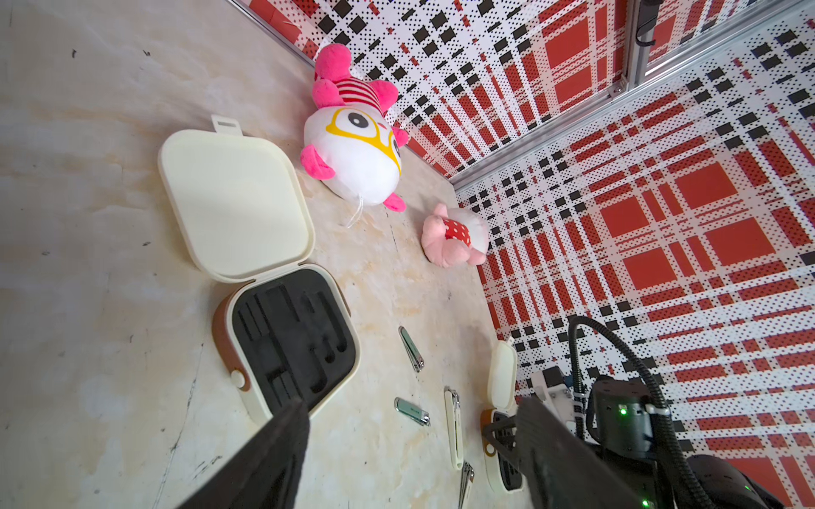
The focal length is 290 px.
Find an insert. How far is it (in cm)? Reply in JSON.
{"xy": [293, 335], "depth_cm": 22.9}
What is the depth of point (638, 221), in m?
0.603
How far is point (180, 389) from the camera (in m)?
0.170
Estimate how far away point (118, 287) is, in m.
0.163
